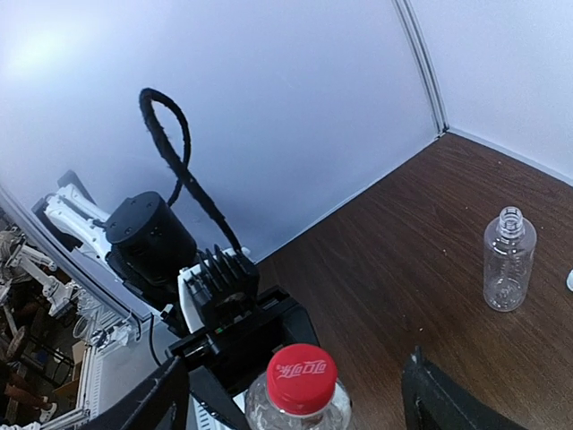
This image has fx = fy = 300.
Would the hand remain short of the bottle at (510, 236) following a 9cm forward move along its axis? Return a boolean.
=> True
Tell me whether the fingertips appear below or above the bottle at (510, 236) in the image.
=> Below
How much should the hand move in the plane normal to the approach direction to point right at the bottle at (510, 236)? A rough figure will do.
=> Right: 24cm, then down: 5cm
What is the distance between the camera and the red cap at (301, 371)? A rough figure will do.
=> About 11cm
